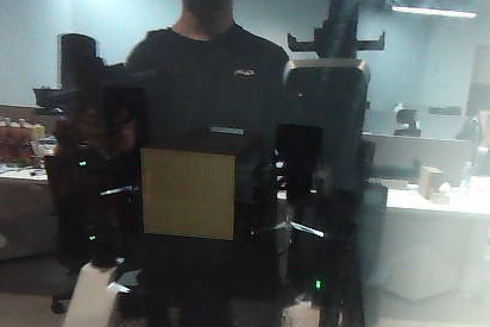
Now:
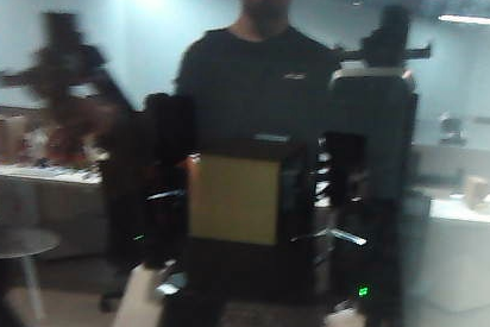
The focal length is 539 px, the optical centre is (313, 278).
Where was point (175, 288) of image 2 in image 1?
[127, 286]
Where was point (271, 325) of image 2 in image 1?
[229, 320]
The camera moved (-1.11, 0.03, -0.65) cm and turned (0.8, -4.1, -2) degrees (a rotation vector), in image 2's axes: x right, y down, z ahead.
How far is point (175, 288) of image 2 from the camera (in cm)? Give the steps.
In image 1: (127, 286)
Lens distortion: small
With the camera's turn undone = (127, 286) rotated by (-0.8, 4.1, 2) degrees = (169, 288)
Shift in x = 169 - 175 = -6 px, too small to triangulate
Estimated depth ~ 147.7 cm
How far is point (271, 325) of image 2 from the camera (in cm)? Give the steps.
In image 1: (229, 320)
Lens distortion: small
With the camera's turn undone = (229, 320) rotated by (-0.8, 4.1, 2) degrees = (267, 325)
Shift in x = 267 - 271 = -4 px, too small to triangulate
Estimated depth ~ 140.7 cm
